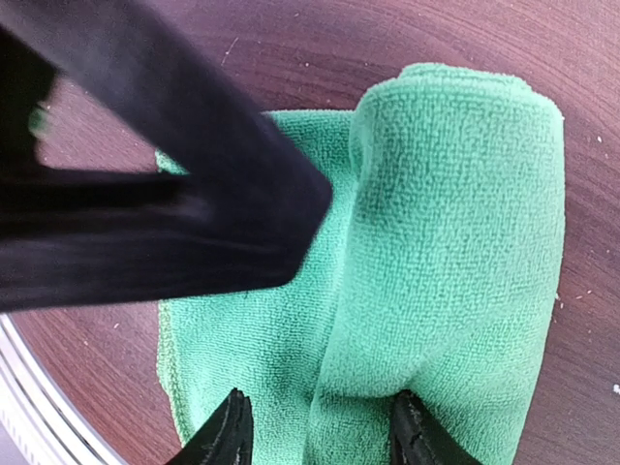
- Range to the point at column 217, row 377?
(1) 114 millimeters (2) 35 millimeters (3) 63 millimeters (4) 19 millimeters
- 1
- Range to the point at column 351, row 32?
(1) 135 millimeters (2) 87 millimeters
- 1
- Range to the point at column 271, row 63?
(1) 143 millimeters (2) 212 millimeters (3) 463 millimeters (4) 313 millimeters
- 1
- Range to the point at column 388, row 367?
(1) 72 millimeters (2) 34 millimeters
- 1
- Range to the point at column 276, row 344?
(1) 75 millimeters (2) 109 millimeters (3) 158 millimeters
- 2
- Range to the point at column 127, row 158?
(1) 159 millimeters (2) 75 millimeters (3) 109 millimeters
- 1
